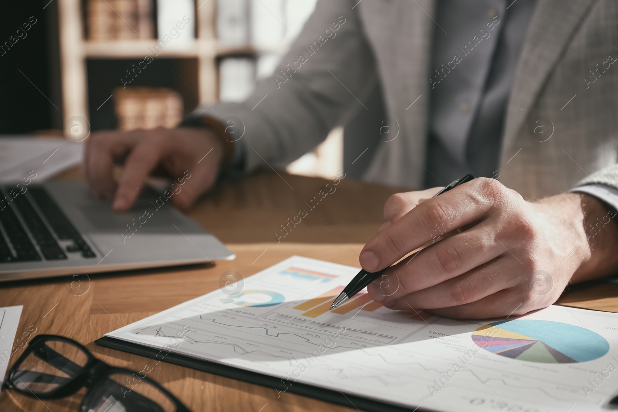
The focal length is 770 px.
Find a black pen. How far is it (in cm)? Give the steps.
Location: (374, 275)
Endpoints: (330, 309), (472, 175)
Span in pixels = √((472 − 330)² + (309 − 175)²) = 195 px
Physical span ≈ 11.5 cm
Depth = focal length × physical span ÷ span in pixels = 770 × 11.5 ÷ 195 = 45.4 cm
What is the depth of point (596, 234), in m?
0.519
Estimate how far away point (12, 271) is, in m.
0.518
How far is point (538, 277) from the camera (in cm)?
45.5
